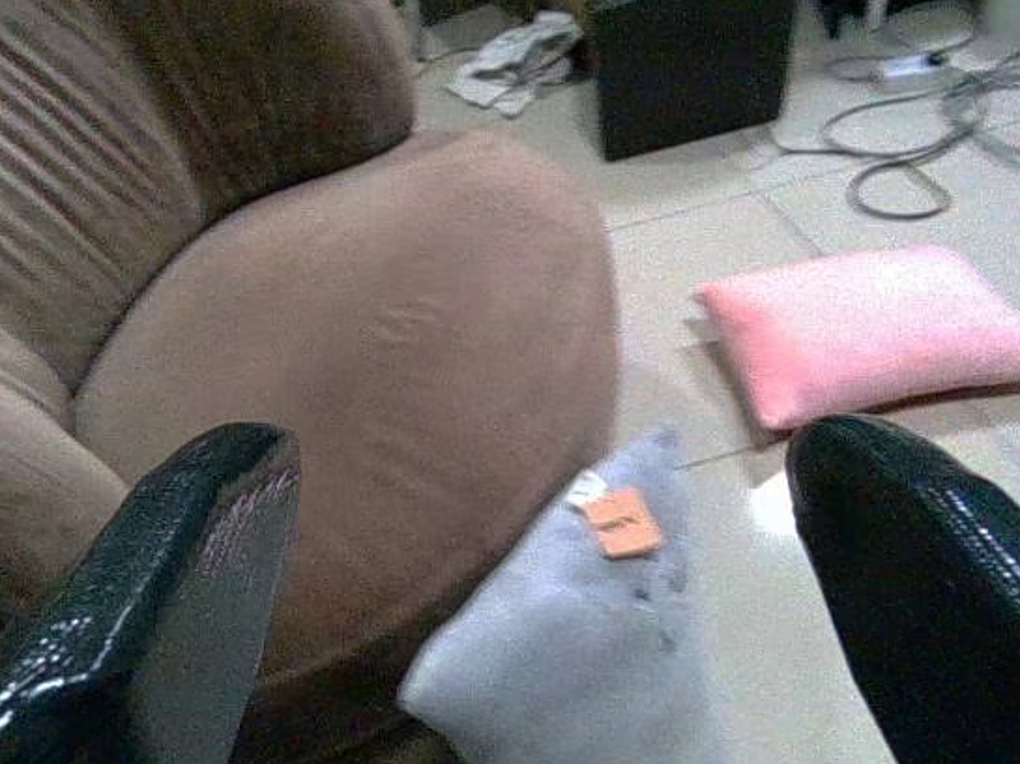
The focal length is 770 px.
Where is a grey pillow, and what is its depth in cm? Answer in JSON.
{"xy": [564, 678], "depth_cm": 49.2}
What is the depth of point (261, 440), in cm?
9.0
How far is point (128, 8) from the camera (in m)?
0.826
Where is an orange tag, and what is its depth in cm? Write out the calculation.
Location: (622, 523)
Edges: (608, 495), (639, 555)
Apparent span = √((639 - 608)² + (555 - 495)²) = 68 px
Physical span ≈ 4.6 cm
Distance from the camera = focal length × physical span / apparent span = 770 × 4.6 / 68 = 52.1 cm
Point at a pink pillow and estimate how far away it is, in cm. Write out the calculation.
Location: (850, 332)
Edges: (730, 358), (1005, 303)
Apparent span = √((1005 - 730)² + (358 - 303)²) = 280 px
Physical span ≈ 35.0 cm
Distance from the camera = focal length × physical span / apparent span = 770 × 35.0 / 280 = 96.2 cm
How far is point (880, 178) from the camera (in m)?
1.345
